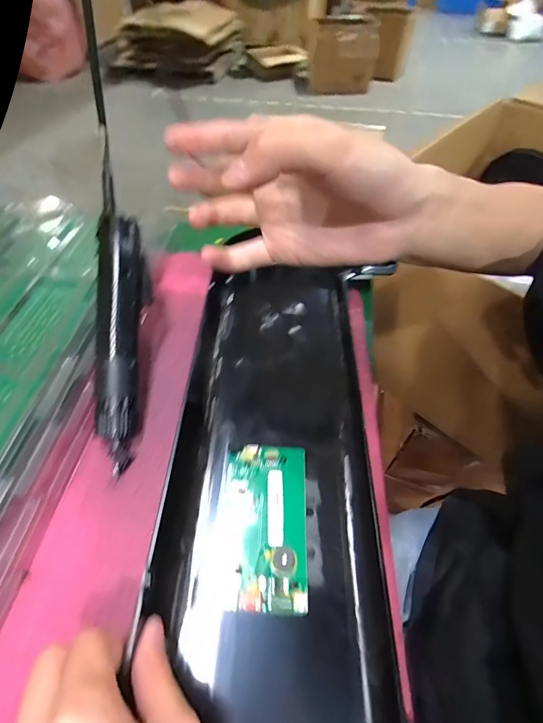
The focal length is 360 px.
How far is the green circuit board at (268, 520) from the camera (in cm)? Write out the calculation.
Opposite edges: (260, 446), (264, 614)
Real span across the view ≈ 11.8 cm
Span in the image = √((264 - 260)² + (614 - 446)²) = 168 px
Distance = focal length · real span / span in the image = 360 · 11.8 / 168 = 25.3 cm
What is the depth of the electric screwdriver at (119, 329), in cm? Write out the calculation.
Opposite edges: (125, 216), (119, 475)
Real span across the view ≈ 22.1 cm
Span in the image = √((125 - 119)² + (475 - 216)²) = 259 px
Distance = focal length · real span / span in the image = 360 · 22.1 / 259 = 30.7 cm
